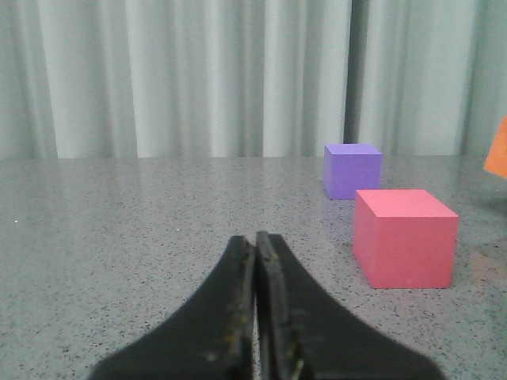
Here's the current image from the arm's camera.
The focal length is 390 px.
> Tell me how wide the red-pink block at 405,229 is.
About 8.4 centimetres, judging by the image.
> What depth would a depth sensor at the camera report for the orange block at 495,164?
That's 42.5 centimetres.
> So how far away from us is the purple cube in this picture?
48.1 centimetres, roughly.
